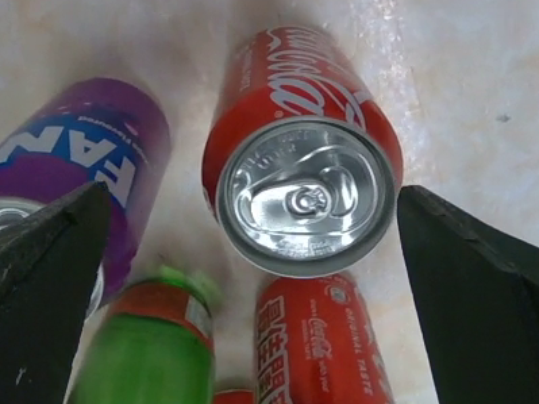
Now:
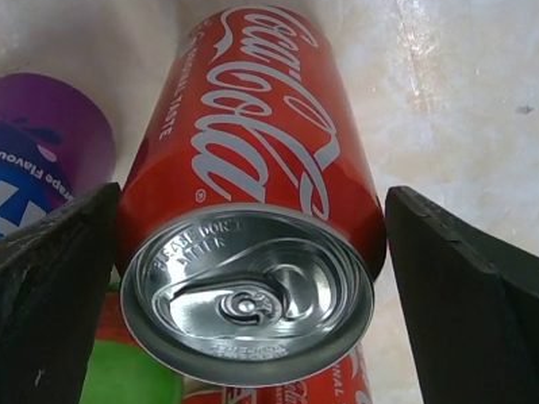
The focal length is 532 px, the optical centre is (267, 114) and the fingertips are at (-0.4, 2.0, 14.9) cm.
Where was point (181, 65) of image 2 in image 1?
[241, 60]
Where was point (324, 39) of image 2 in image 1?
[345, 55]
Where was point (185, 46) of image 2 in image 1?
[240, 51]
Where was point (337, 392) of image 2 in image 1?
[356, 351]
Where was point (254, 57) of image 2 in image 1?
[300, 48]
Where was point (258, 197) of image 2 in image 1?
[319, 113]
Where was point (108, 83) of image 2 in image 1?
[170, 90]
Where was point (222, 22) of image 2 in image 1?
[268, 34]
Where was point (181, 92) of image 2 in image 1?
[249, 69]
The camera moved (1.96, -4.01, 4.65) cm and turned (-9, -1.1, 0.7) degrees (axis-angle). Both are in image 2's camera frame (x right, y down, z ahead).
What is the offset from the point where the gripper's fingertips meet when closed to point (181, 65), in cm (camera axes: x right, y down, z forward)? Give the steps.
Same point in image 1: (241, 60)
Lens distortion: small
Corrected for the turn = (241, 60) rotated by (9, 1.1, -0.7) degrees = (249, -26)
Parallax in y = -26 − 65 = -91 px
Pixels from centre = -26 − 114 = -140 px
Depth = (focal length × move down − pixels from centre × move ahead) / parallax = (532 × (-4.01) − (-140) × 4.65) / (-91) = (-2133.32 − (-651)) / (-91) = -1482.32 / (-91) = 16.3 cm
Right of the camera = (x − centre x) × depth / focal length = (181 − 267) × 16.3 / 532 = -2.6 cm
Down from the camera = (y − centre y) × depth / focal length = (65 − 114) × 16.3 / 532 = -1.5 cm
Offset = (right, down, depth) − fingertips = (-2.6, -1.5, 16.3) − (-0.4, 2.0, 14.9) = (-2.2, -3.5, 1.4) cm
Between the fingers? no
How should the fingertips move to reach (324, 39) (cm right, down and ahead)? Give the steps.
Same point in image 1: (345, 55)
Lens distortion: small
Corrected for the turn = (345, 55) rotated by (9, 1.1, -0.7) degrees = (357, -33)
Parallax in y = -33 − 39 = -72 px
Pixels from centre = -33 − 114 = -147 px
Depth = (focal length × move down − pixels from centre × move ahead) / parallax = (532 × (-4.01) − (-147) × 4.65) / (-72) = (-2133.32 − (-683.55)) / (-72) = -1449.77 / (-72) = 20.1 cm
Right of the camera = (x − centre x) × depth / focal length = (324 − 267) × 20.1 / 532 = 2.2 cm
Down from the camera = (y − centre y) × depth / focal length = (39 − 114) × 20.1 / 532 = -2.8 cm
Offset = (right, down, depth) − fingertips = (2.2, -2.8, 20.1) − (-0.4, 2.0, 14.9) = (2.6, -4.8, 5.2) cm
Between the fingers? no
